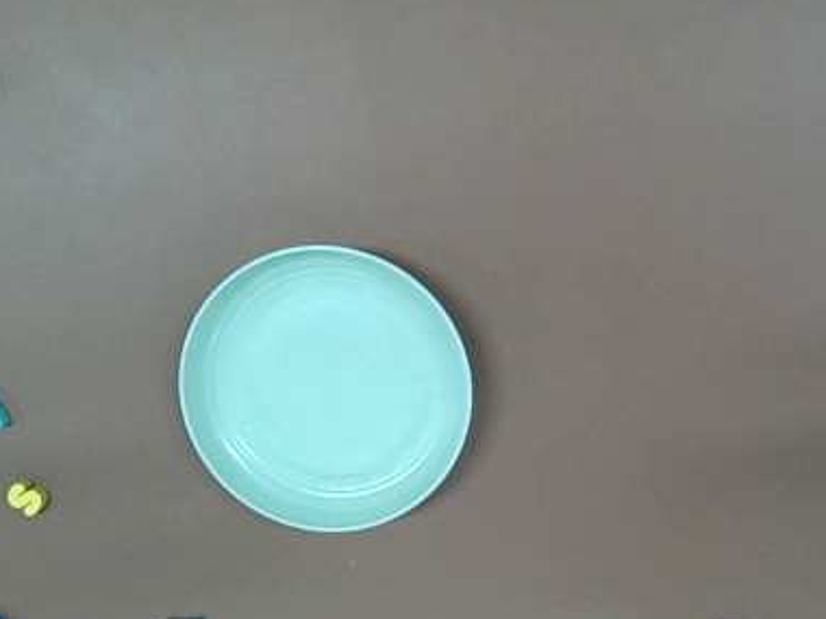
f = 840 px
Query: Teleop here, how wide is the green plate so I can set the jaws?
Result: 7.8 inches wide.
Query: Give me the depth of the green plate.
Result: That's 23.0 inches.
